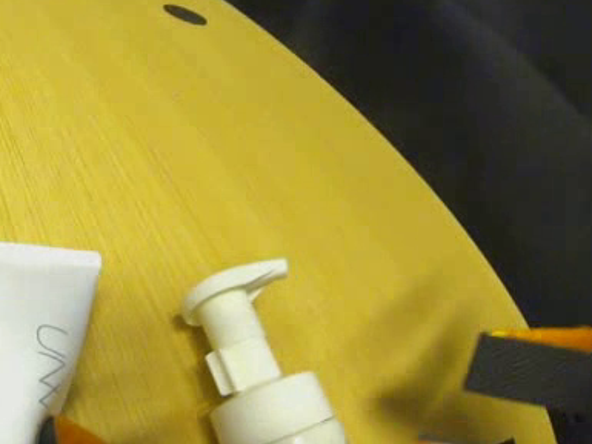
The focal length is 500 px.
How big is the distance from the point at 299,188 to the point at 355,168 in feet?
0.33

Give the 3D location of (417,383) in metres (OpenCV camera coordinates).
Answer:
(0.086, 0.104, 0.287)

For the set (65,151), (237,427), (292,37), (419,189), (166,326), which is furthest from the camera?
(292,37)

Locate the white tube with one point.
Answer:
[17, 337]

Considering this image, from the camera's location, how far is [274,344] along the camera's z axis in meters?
0.23

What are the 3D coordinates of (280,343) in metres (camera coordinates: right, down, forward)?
(-0.004, 0.065, 0.236)

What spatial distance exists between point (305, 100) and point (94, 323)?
36.5 cm

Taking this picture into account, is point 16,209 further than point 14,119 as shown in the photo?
No

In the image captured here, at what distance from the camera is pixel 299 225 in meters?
0.31

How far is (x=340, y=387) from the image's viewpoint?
0.24 metres

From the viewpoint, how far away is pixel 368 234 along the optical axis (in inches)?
14.23

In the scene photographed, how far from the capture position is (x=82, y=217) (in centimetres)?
21.3

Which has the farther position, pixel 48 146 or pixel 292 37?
pixel 292 37

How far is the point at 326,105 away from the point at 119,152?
295 mm

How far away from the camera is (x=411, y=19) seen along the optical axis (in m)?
0.76

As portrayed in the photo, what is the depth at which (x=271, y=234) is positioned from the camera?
11.42 inches

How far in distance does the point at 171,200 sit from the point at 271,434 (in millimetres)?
150

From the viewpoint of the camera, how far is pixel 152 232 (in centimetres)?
23.3
